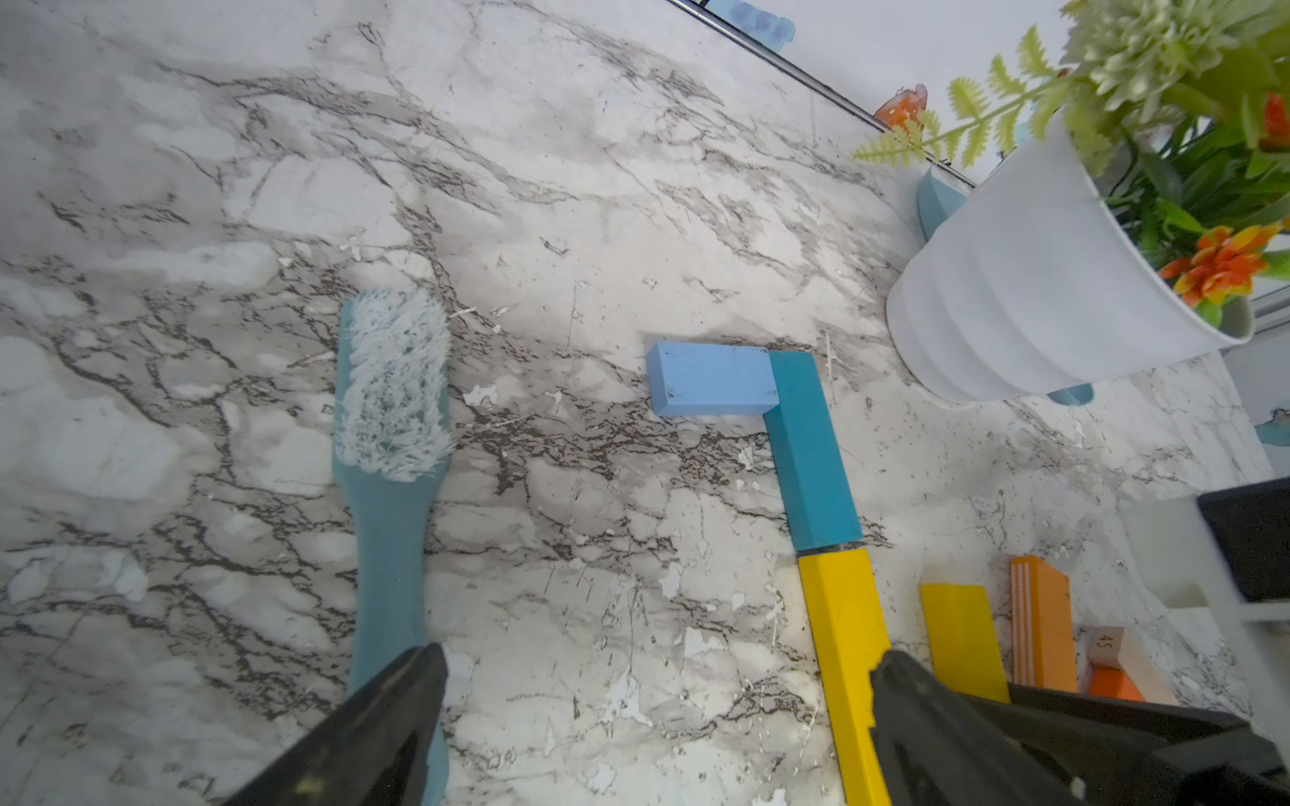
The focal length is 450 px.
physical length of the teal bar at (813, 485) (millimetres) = 89
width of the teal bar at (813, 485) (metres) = 0.031
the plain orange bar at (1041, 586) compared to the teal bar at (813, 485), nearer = teal bar
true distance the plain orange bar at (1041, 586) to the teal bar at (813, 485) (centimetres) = 14.6
